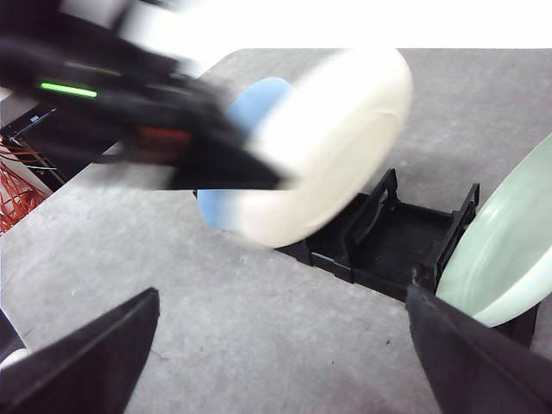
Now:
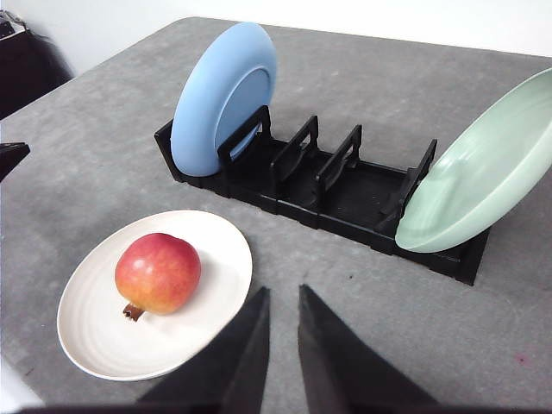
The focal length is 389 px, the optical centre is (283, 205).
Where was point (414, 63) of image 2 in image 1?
[467, 75]
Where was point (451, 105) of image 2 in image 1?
[509, 124]
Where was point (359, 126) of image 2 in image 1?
[392, 169]
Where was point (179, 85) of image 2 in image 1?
hidden
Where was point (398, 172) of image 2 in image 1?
[441, 215]
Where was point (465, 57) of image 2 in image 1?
[527, 61]
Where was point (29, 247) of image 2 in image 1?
[94, 302]
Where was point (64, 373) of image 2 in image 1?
out of view
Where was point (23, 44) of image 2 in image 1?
hidden
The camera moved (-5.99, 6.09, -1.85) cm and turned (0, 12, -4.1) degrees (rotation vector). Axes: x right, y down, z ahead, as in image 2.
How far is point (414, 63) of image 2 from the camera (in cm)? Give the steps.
In image 1: (467, 75)
Lens distortion: small
Corrected for the turn = (467, 75) rotated by (0, -12, 4.1) degrees = (383, 94)
Shift in x = 383 - 414 = -31 px
Pixels from centre = 383 - 283 = 100 px
Depth = (focal length * move right - pixels from centre * move ahead) / shift = (389 * (-5.99) - 100 * (-1.85)) / (-31) = (-2330.11 - (-185)) / (-31) = -2145.11 / (-31) = 69.2 cm
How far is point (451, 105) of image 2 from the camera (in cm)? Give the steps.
In image 1: (509, 124)
Lens distortion: small
Corrected for the turn = (509, 124) rotated by (0, -12, 4.1) degrees = (415, 144)
Shift in y = 144 - 105 = 39 px
Pixels from centre = 144 - 205 = -61 px
Depth = (focal length * move down - pixels from centre * move ahead) / shift = (389 * 6.09 - (-61) * (-1.85)) / 39 = (2369.01 - 112.85) / 39 = 2256.16 / 39 = 57.9 cm
